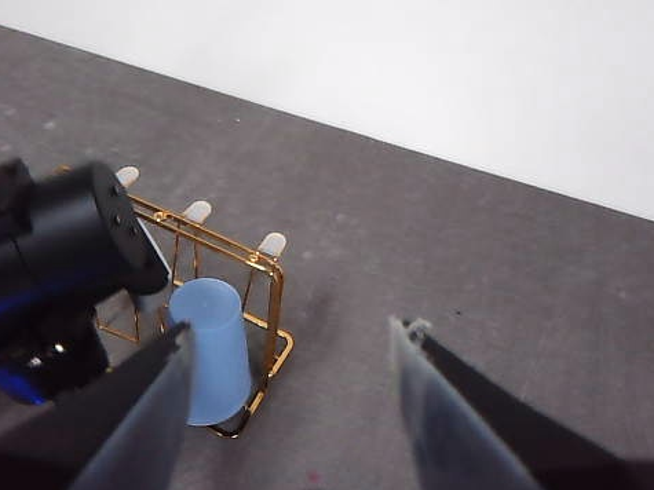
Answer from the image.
Query: How big is the sideways gap from the hand to the cup located at (204, 302), and which way? Tell me briefly.
Result: Approximately 7.8 cm left.
Query: Determine the axial distance between the fingertips and the cup located at (204, 302). Tell me briefly.
Result: The cup located at (204, 302) is 31.9 cm ahead.
